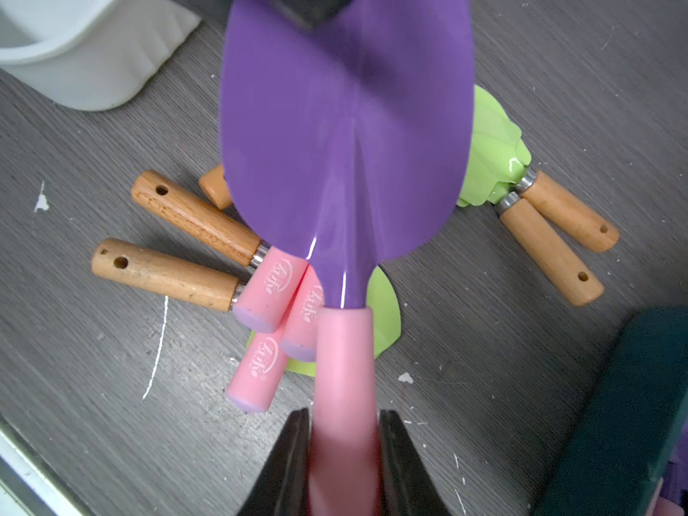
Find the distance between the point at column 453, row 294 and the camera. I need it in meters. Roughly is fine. 0.22 m
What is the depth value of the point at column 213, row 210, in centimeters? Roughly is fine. 19 cm
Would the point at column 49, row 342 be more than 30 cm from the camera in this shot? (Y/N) N
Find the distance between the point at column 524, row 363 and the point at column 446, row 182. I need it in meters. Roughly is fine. 0.19 m
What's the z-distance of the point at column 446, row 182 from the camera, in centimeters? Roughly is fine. 9 cm
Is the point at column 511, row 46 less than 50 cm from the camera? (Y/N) Y
